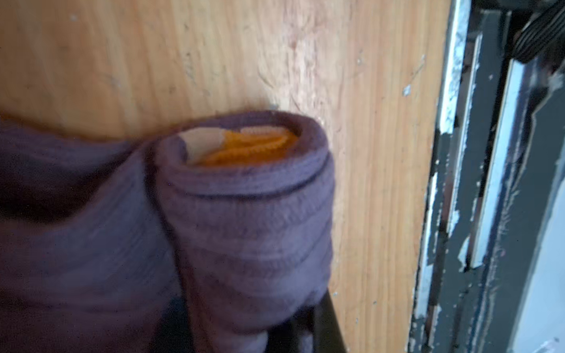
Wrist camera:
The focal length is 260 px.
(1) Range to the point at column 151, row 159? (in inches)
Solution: 3.0
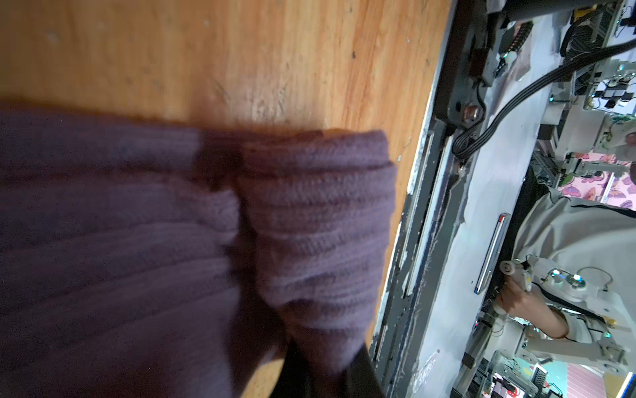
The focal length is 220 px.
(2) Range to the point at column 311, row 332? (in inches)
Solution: 2.5
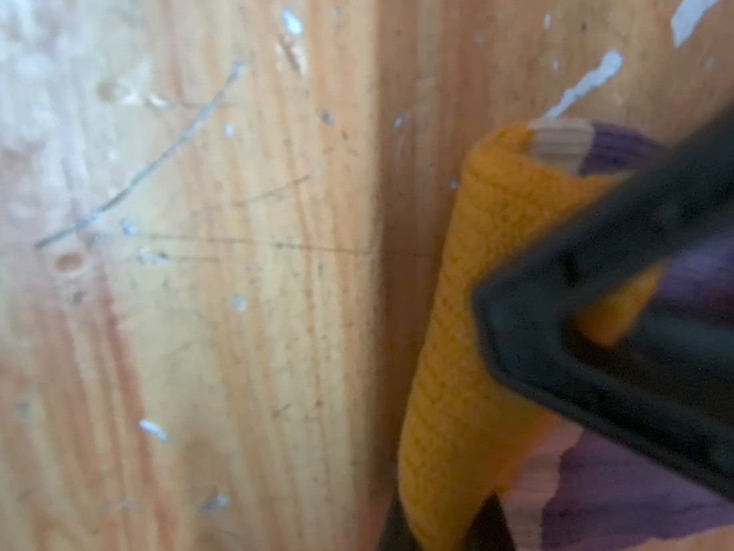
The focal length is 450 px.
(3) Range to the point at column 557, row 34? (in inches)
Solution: 2.7
